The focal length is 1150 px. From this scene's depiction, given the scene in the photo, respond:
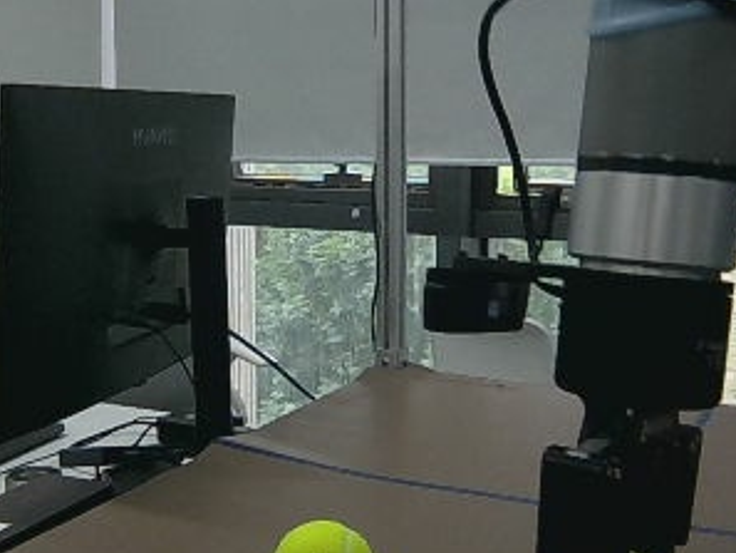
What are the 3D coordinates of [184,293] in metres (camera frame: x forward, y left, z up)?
(1.329, 0.213, -0.020)

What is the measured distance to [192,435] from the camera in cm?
139.8

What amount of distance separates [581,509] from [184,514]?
1.716ft

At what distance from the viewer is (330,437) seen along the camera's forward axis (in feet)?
3.725

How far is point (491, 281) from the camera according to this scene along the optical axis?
54.9 centimetres

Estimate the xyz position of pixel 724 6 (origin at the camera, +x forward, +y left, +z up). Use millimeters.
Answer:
(481, -149, 113)

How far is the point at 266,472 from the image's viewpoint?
3.386ft

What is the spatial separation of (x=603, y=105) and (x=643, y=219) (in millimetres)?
54

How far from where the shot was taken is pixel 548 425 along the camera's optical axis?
1.195 meters

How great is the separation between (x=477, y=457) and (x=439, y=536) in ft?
0.658

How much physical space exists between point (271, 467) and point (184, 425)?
0.393m

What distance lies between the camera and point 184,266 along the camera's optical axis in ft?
4.345

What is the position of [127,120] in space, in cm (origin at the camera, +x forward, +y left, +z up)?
(116.5, 24.6, 16.0)

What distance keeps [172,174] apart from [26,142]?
11.91 inches

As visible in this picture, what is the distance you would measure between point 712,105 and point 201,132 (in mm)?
941

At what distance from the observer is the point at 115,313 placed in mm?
1182

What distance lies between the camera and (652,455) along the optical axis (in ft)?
1.661

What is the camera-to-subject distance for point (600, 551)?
0.472 metres
